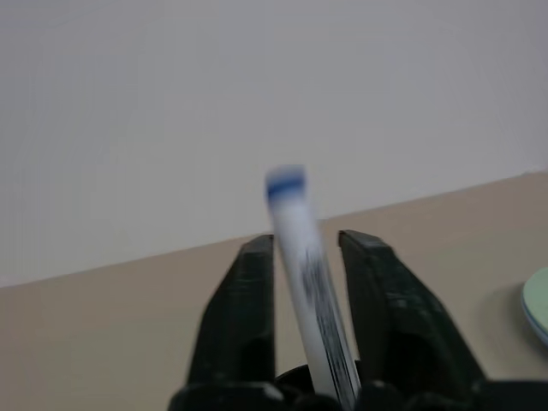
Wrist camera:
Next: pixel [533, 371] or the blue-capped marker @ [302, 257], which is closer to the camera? The blue-capped marker @ [302, 257].
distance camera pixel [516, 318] 0.309 m.
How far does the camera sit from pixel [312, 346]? 0.101 m.
